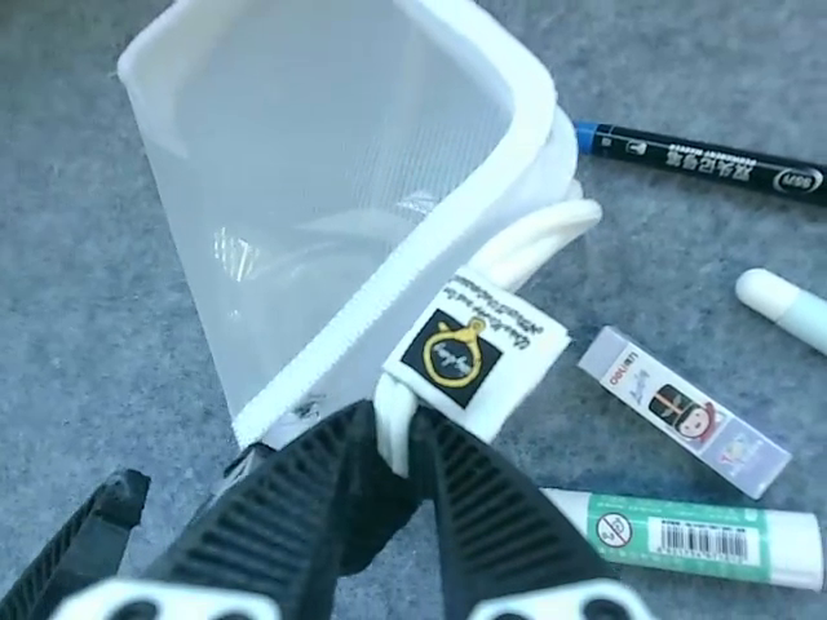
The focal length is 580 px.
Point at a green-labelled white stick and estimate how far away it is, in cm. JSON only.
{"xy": [685, 537], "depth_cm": 16.3}
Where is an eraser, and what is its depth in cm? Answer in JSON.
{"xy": [682, 410], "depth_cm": 16.5}
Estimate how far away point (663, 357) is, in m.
0.183
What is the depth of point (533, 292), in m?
0.204
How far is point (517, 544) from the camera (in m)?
0.087
